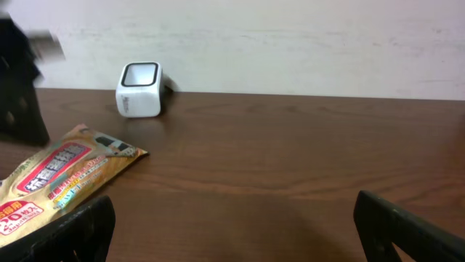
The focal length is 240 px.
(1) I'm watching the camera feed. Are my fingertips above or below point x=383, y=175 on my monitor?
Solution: below
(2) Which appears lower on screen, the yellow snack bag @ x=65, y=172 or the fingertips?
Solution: the fingertips
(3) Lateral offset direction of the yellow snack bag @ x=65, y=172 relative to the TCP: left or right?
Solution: left
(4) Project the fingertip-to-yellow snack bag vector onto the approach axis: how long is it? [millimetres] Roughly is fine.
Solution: 183 mm
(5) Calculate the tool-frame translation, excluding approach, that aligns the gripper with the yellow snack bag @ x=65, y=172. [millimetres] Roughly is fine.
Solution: 217 mm to the left; 106 mm down
